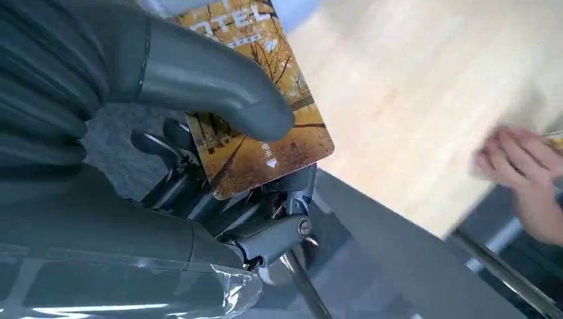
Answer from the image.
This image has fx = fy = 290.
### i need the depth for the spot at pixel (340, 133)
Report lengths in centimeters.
I'd say 27.6 centimeters.

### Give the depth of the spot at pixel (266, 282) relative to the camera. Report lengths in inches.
Close to 62.9 inches.

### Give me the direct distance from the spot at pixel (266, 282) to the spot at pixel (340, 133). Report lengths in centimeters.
Looks like 150.2 centimeters.

